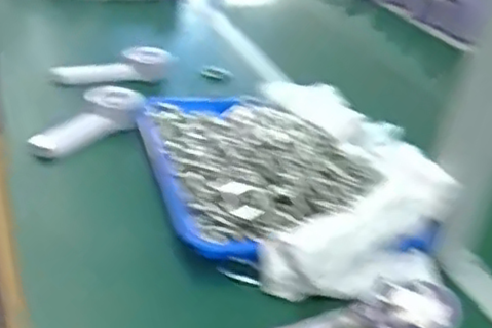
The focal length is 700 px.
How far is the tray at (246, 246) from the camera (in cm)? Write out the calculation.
Edge pixels: (161, 96), (404, 248)
Real size ~ 31.9 cm
Apparent size = sqrt((404 - 161)**2 + (248 - 96)**2) = 287 px
Distance = focal length * real size / apparent size = 700 * 31.9 / 287 = 77.8 cm
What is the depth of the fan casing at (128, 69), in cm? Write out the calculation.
Edge pixels: (49, 69), (172, 64)
Real size ~ 18.7 cm
Apparent size = sqrt((172 - 49)**2 + (69 - 64)**2) = 123 px
Distance = focal length * real size / apparent size = 700 * 18.7 / 123 = 106.4 cm
